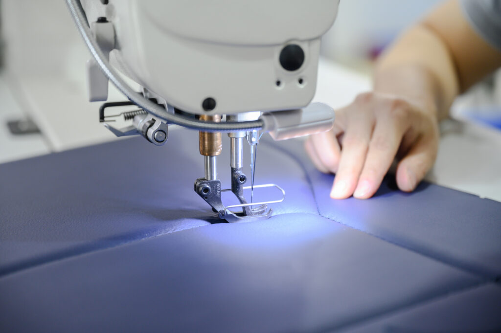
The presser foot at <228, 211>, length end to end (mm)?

36 mm

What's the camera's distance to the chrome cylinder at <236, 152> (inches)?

13.7 in

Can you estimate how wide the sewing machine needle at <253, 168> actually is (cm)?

0.2 cm

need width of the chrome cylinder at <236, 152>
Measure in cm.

0.6 cm

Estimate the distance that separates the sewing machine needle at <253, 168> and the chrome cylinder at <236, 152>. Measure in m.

0.011 m

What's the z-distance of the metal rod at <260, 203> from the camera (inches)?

14.0 in

